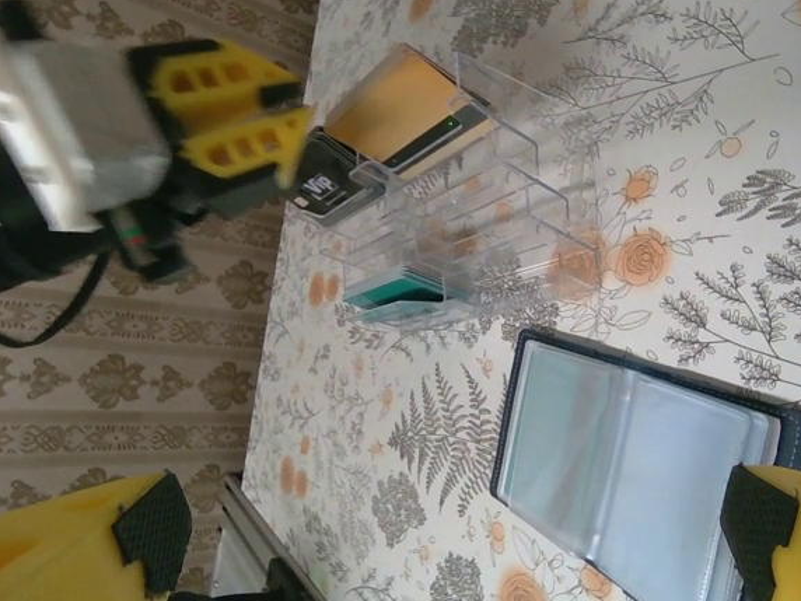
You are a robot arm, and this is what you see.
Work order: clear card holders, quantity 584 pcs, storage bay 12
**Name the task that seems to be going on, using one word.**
Sorting

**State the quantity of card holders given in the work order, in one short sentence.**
The work order gives a quantity of 584 pcs.

**What forward distance along the tool axis separates the fingertips from the black card at column 328, row 182? Measure in inches. No need to be exact.**
Around 11 inches

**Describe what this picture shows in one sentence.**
Yellow and black robot grippers are around a table with a floral cloth, where a clear plastic holder contains several cards and an open card wallet with clear sleeves lies nearby.

**Relative to the gripper, how far over to the left or right is the black card at column 328, row 182? Measure in inches. No need to be exact.**
3 inches left

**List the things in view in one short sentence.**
There are yellow and black grippers, a clear plastic card holder, some cards, an open wallet with clear sleeves and a floral tablecloth.

